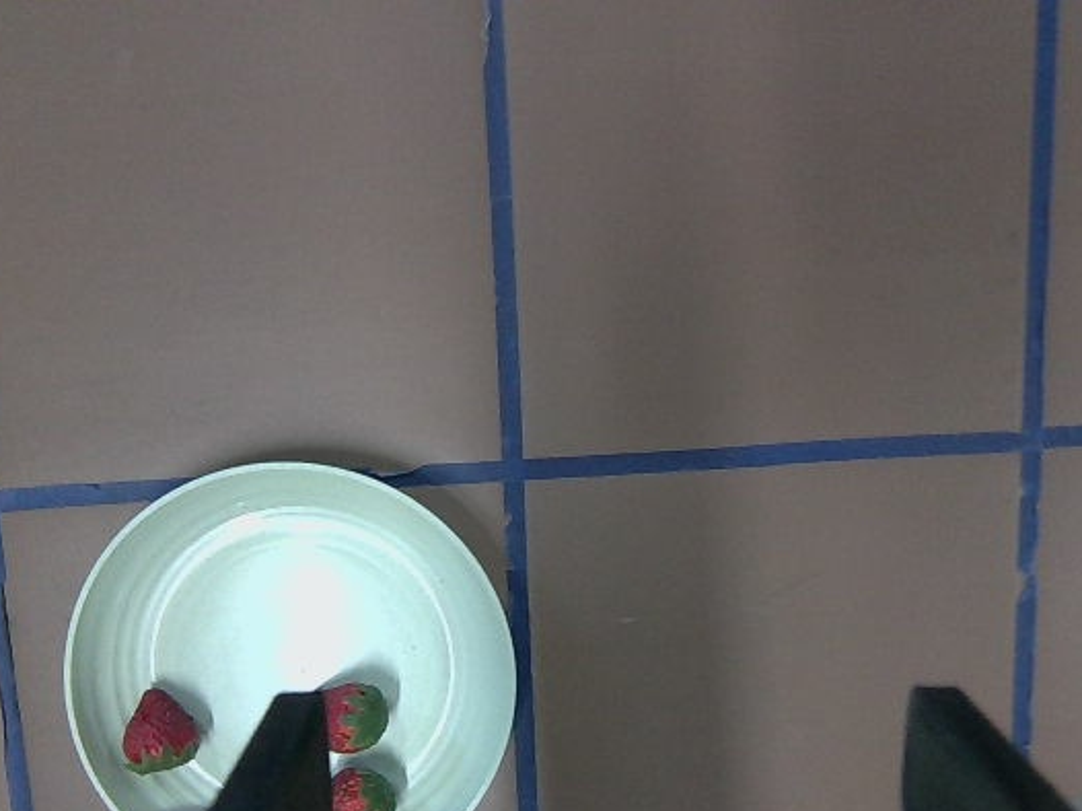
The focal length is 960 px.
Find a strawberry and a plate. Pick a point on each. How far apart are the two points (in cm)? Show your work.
Strawberry: pixel (161, 739), depth ≈ 41.9 cm
Plate: pixel (266, 579), depth ≈ 43.6 cm
Offset across the image ≈ 8.0 cm
Depth offset = 43.6 - 41.9 = 1.7 cm
Straight-line distance = √(offset across the image² + depth offset²) = √(8.0² + 1.7²) = 8.2 cm
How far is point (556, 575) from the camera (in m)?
0.446
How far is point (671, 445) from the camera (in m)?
0.438
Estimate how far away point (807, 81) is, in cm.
41.7
